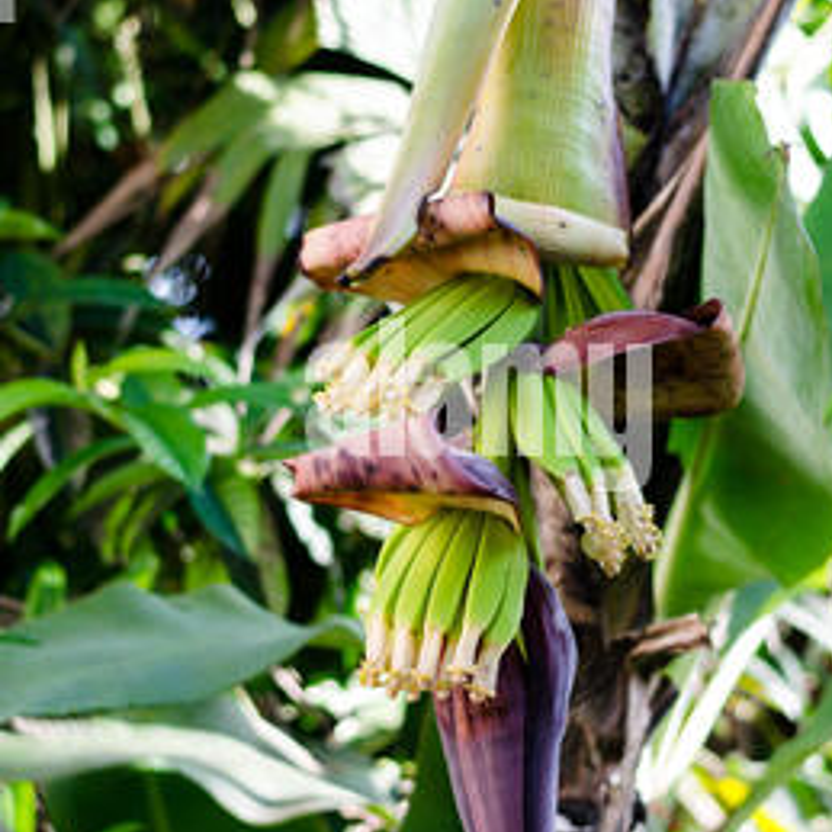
What is the distance between the camera and the green banana seen at (448,595)? Round it.
About 4ft.
Which is at a greater distance from the camera, the banana flower or the green leaf seen at (785,387)?
The green leaf.
The banana bunch seen at (425,348) — depth? Round it.
About 4ft.
